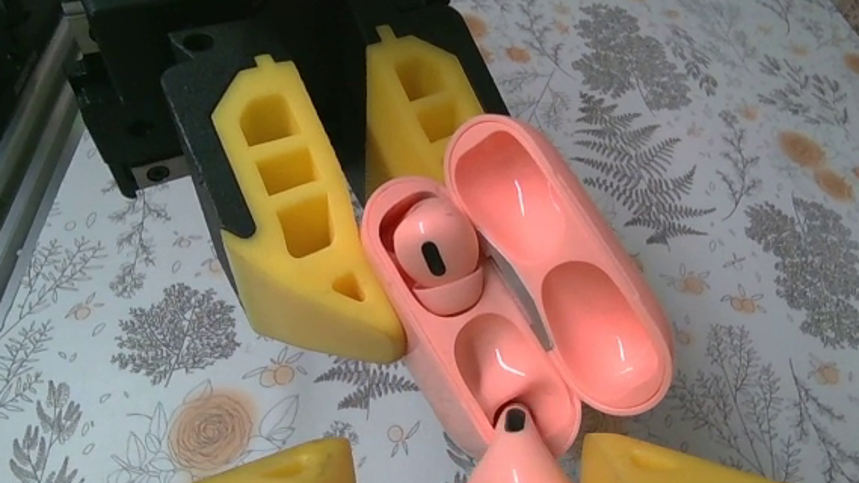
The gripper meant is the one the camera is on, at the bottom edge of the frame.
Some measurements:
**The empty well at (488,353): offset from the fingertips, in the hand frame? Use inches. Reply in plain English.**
I'd say 0.1in to the right, 0.4in up and 0.7in forward.

